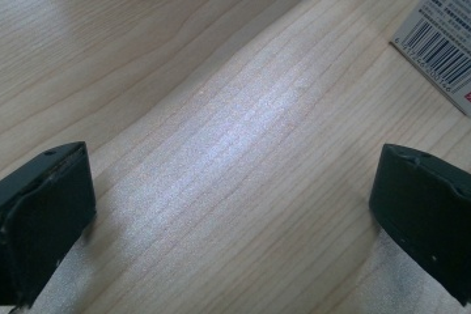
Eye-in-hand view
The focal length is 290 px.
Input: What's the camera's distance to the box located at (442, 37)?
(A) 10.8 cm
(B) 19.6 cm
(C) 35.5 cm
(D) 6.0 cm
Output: (A)
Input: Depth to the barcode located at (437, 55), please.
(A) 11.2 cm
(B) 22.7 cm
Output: (A)
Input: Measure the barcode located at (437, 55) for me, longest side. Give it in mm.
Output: 29 mm.
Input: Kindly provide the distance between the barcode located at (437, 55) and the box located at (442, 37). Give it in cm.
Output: 0.7 cm.
